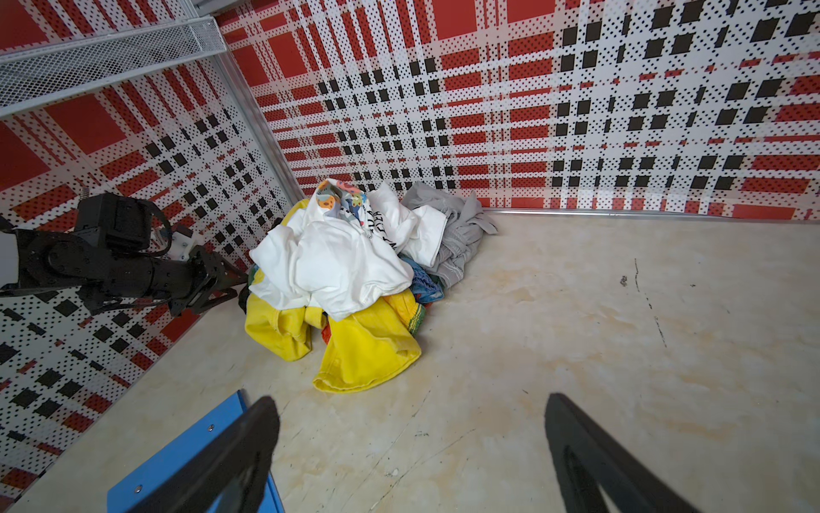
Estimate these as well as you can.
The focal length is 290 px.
Prompt: To reach the yellow cloth at (x=371, y=349), which vertical direction in the picture must the grey garment at (x=468, y=221) travel?
Response: Down.

Prompt: Quick check: is the grey garment at (x=468, y=221) left or right of the hand in the frame?
Response: Right.

Prompt: If the gripper moves 10 cm forward, will its fingertips undershoot the yellow cloth at (x=371, y=349)?
Response: Yes.

